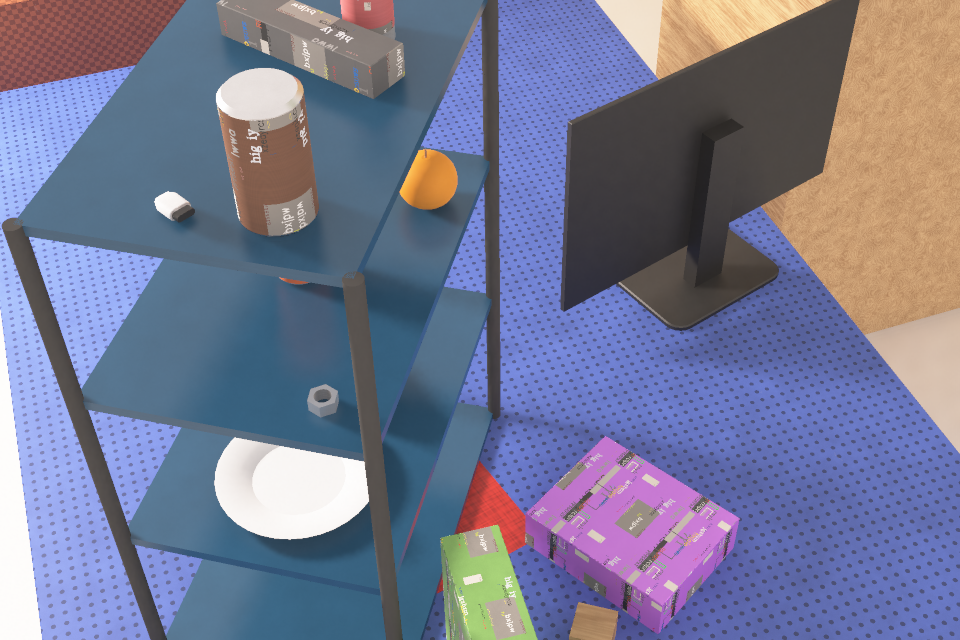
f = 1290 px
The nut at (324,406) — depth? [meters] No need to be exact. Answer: 1.2 m.
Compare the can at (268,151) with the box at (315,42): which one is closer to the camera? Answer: The can.
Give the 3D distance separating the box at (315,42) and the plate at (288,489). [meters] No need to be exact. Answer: 0.5 m.
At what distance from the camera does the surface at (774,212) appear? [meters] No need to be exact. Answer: 2.6 m.
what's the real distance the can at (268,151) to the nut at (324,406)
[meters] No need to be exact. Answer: 0.3 m.
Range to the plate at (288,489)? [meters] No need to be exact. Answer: 1.4 m.
